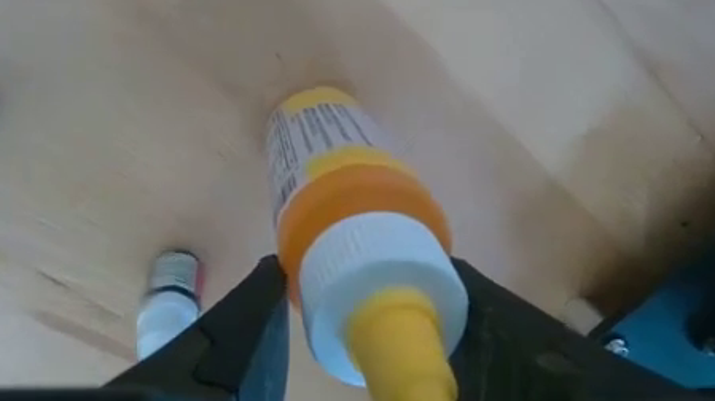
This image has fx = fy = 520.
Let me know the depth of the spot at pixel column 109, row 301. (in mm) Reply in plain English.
From where the picture was taken, the spot at pixel column 109, row 301 is about 181 mm away.
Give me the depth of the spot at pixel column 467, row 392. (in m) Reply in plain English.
The camera sees the spot at pixel column 467, row 392 at a depth of 0.084 m.
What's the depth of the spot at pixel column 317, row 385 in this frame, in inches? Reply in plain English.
Looking through the camera, the spot at pixel column 317, row 385 is about 8.6 in away.
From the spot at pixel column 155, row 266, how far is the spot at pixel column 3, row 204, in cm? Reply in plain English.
The Euclidean distance from the spot at pixel column 155, row 266 to the spot at pixel column 3, row 204 measures 5.2 cm.
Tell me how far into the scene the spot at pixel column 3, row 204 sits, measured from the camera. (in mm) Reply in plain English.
The spot at pixel column 3, row 204 is at a depth of 158 mm.
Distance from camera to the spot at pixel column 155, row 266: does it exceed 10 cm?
yes
